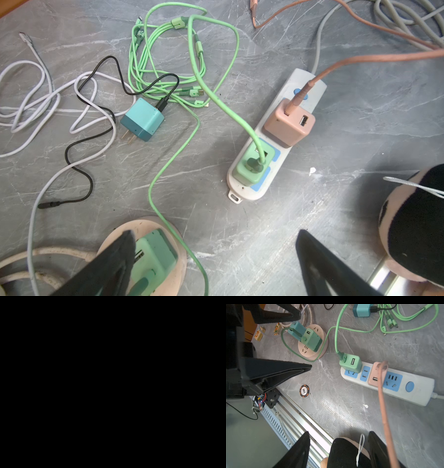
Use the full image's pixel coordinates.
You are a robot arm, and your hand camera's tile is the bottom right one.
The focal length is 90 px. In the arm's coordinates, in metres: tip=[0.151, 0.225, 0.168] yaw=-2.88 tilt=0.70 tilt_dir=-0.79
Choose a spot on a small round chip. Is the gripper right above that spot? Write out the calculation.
Small round chip: pixel (304, 391)
Going straight down, the gripper lands at: (361, 411)
Offset right in the image ≈ -0.187 m
Offset up in the image ≈ 0.054 m
Image right, in the arm's axes = (cos(yaw), sin(yaw)) = (cos(-2.88), sin(-2.88)) = (-0.966, -0.259)
Image up, in the arm's axes = (-sin(yaw), cos(yaw)) = (0.259, -0.966)
Move = offset right * image right + offset up * image up = -0.187 * (-0.966, -0.259) + 0.054 * (0.259, -0.966) = (0.195, -0.004) m
Goal = tip + move = (0.151, 0.225) + (0.195, -0.004) = (0.346, 0.221) m
Length of the move = sqrt(0.195^2 + (-0.004)^2) = 0.195 m
Lined up (within 0.02 m)? 0.195 >= 0.02, so no
